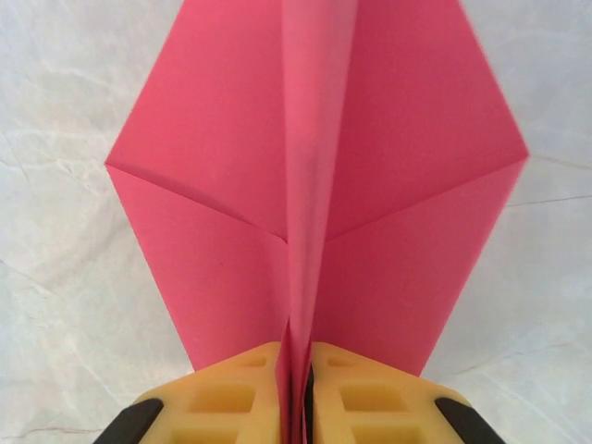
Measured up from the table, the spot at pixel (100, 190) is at 0 cm.
